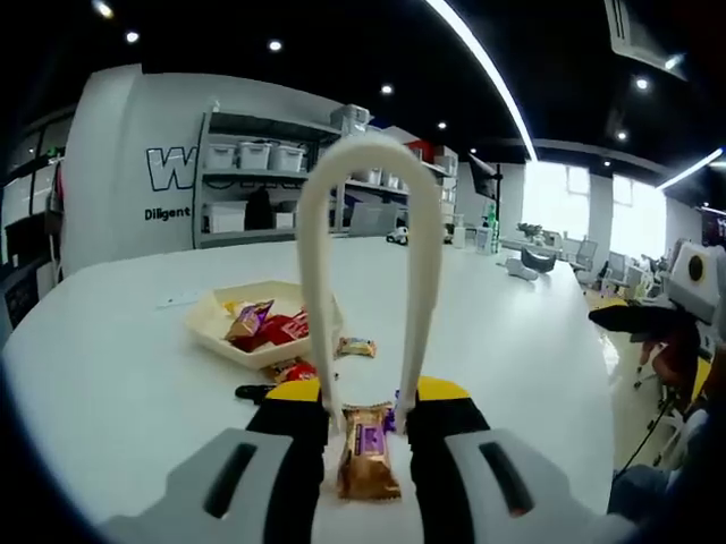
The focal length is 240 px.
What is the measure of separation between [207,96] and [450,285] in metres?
2.85

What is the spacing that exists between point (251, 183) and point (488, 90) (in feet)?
11.21

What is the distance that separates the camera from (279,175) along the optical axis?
6.252 ft

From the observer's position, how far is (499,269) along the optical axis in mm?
794

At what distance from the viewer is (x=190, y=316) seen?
0.739 ft

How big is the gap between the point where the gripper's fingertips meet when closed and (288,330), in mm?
147

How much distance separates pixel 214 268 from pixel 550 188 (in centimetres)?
602.2

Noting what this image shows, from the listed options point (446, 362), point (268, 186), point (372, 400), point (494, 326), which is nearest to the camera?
point (372, 400)

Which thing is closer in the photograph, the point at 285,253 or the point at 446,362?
the point at 446,362

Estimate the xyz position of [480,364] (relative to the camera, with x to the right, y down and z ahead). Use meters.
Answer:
(0.131, 0.107, 0.241)

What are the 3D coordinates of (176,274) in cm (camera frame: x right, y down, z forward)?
(-48.3, 0.6, 46.4)

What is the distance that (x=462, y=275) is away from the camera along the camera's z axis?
65.5cm

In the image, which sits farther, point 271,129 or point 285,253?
point 271,129

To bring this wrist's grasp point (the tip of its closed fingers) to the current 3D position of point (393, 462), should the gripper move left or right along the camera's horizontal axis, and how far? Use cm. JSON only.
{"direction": "right", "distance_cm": 2.0}

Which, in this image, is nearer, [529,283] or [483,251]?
[529,283]

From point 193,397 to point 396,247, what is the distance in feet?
3.34

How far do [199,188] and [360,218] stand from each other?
150.0cm

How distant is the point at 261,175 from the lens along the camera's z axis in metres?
1.81

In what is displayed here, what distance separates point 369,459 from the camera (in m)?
0.11

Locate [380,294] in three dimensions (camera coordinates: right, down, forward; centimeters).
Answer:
(2.6, 4.2, 46.4)

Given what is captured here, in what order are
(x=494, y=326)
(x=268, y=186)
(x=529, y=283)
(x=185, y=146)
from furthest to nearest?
(x=268, y=186) → (x=185, y=146) → (x=529, y=283) → (x=494, y=326)

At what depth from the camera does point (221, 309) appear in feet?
0.99

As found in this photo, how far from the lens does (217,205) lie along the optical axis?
5.762ft

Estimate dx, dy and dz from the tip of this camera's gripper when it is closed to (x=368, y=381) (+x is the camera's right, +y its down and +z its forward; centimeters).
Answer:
(0.3, 5.5, 9.0)

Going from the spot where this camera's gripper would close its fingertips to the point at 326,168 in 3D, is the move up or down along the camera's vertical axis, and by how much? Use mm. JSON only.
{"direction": "up", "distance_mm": 70}

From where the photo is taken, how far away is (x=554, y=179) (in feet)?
12.78

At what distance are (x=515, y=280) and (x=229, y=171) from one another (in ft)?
6.66
